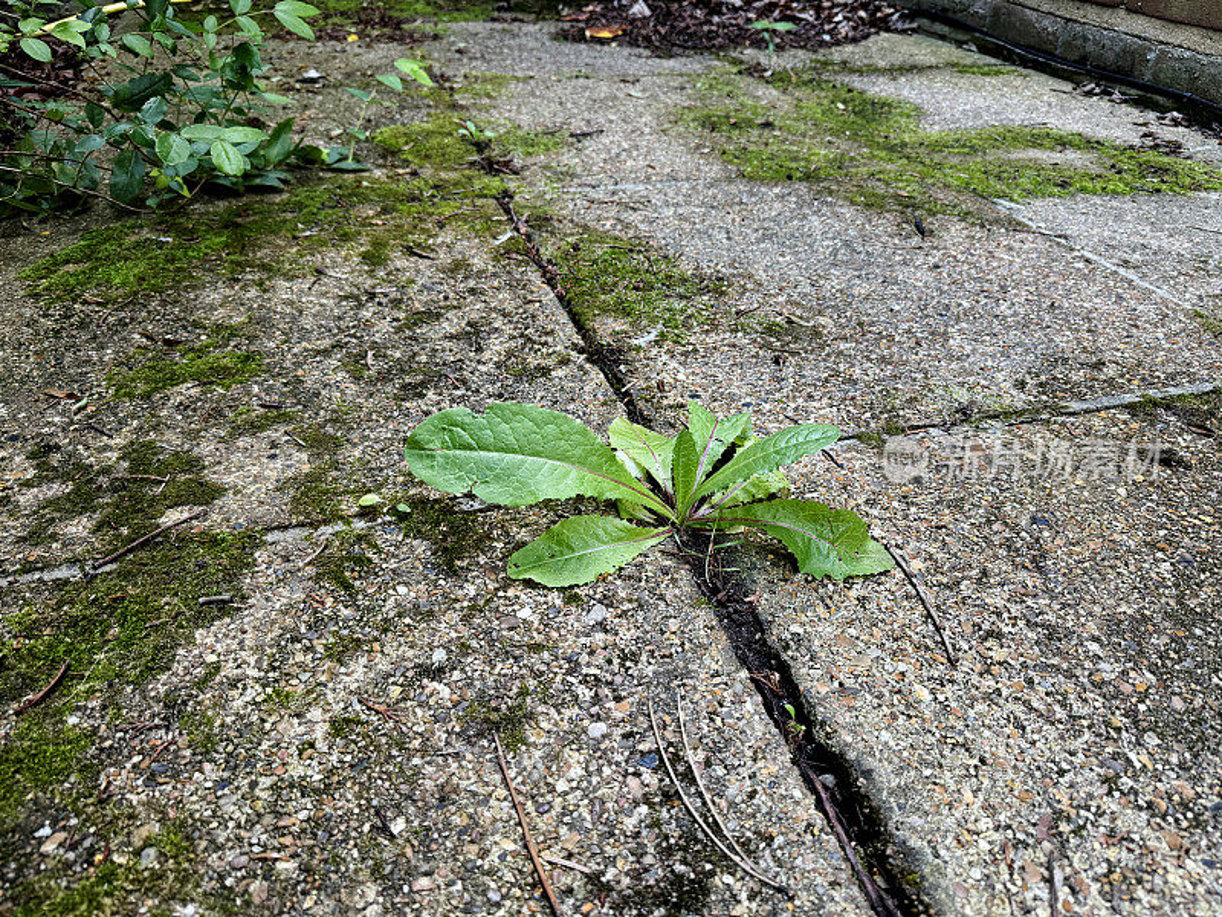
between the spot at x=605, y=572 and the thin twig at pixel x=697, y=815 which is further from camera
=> the spot at x=605, y=572
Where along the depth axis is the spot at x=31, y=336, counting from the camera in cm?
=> ~62.9 centimeters
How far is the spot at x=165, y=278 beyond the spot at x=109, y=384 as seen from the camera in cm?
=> ~9.7 centimeters
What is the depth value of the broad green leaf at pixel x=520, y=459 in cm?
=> ~50.3 centimeters
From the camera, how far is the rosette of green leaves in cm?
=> ~52.2 centimeters
